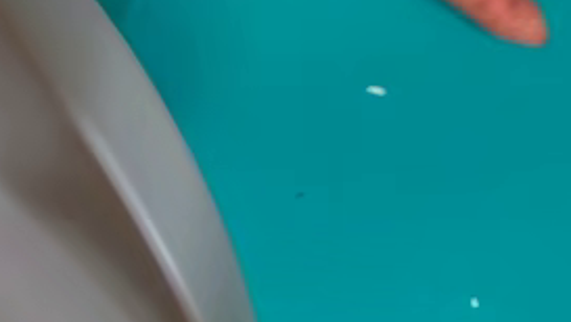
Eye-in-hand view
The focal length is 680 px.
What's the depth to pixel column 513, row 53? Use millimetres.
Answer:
242
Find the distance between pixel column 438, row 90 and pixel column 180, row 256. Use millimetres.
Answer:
185
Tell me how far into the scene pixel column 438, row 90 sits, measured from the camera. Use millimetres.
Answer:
240
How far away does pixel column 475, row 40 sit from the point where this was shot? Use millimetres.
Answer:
236
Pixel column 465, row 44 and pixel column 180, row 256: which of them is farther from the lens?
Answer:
pixel column 465, row 44
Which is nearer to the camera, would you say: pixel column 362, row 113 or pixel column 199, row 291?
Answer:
pixel column 199, row 291
